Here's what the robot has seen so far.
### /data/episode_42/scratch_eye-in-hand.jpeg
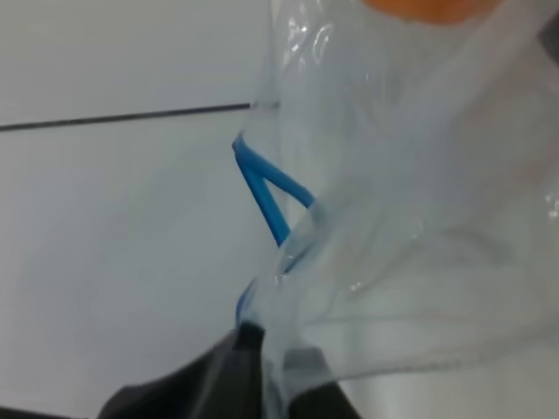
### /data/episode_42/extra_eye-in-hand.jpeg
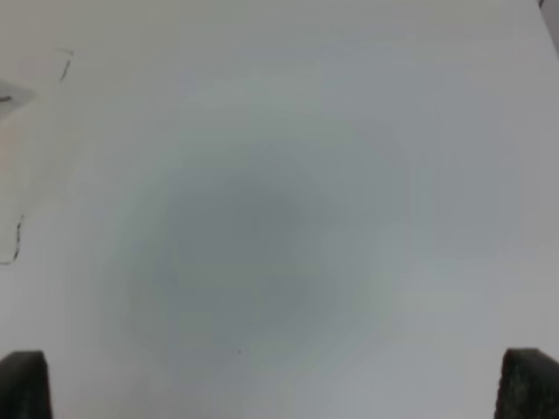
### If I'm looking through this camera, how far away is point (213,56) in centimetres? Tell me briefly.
Point (213,56) sits 60.2 centimeters from the camera.

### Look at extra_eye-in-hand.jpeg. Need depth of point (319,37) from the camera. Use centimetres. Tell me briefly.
The estimated depth of point (319,37) from the camera is 63.0 centimeters.

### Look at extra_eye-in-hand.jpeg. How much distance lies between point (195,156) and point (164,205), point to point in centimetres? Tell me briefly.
In the real scene, point (195,156) and point (164,205) are separated by 5.4 centimeters, point to point.

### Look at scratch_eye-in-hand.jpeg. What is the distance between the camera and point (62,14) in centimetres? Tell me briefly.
The distance between the lens and point (62,14) is 55.2 centimeters.

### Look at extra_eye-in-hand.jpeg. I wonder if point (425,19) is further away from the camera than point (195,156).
Yes.

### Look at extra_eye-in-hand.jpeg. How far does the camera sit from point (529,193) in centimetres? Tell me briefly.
Measured from the camera, point (529,193) is 51.8 centimeters away.

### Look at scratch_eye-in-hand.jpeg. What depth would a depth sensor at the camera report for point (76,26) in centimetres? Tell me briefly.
In camera coordinates, point (76,26) has a depth of 55.8 centimeters.

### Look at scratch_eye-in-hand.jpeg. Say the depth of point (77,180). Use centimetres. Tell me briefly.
The z-distance from the camera to point (77,180) is 57.3 centimeters.

